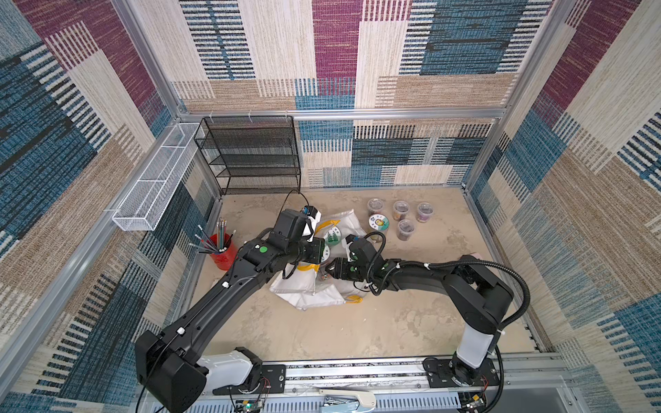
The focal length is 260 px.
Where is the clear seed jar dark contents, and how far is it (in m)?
(425, 210), 1.076 m
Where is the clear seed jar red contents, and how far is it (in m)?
(401, 207), 1.086 m
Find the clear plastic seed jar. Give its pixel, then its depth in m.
(376, 204), 1.101 m
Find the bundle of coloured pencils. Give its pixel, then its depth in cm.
(221, 223), 90.9 cm
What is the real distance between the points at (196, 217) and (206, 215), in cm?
9.4
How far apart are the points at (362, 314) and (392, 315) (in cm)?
10.1
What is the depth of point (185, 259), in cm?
99.4
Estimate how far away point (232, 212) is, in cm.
115.2
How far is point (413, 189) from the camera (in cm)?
124.8
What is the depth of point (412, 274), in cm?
60.9
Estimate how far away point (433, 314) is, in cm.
86.2
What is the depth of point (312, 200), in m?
1.21
